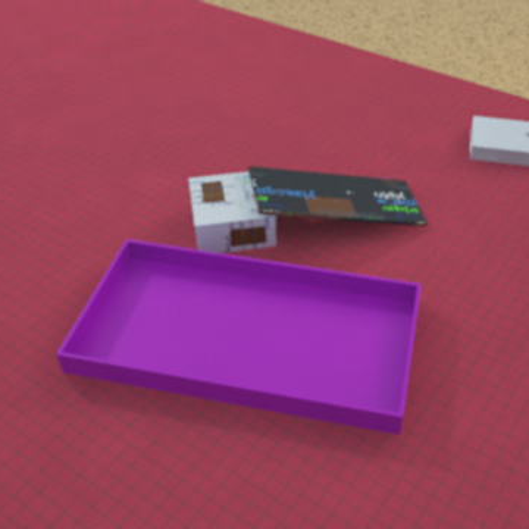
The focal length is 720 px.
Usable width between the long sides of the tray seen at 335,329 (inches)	5.3 inches
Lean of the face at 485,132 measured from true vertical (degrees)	90 deg
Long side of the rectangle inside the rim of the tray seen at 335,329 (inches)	10.4 inches
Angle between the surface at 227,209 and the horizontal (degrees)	0 deg
